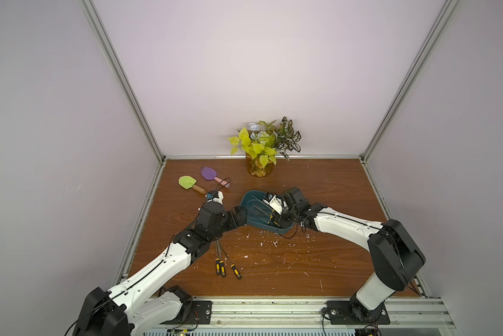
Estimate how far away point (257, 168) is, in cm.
111.3
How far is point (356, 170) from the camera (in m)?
1.208
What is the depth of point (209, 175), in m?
1.165
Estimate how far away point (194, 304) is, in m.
0.768
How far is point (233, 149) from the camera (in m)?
0.976
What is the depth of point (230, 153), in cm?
96.5
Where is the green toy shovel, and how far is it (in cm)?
(188, 182), 112.6 cm
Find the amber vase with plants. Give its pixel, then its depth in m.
(263, 141), 1.038 m
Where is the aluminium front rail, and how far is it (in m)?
(217, 312), 0.767 m
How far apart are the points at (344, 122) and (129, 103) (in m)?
1.030
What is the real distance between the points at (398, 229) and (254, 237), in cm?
56.8
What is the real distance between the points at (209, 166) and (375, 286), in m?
0.902
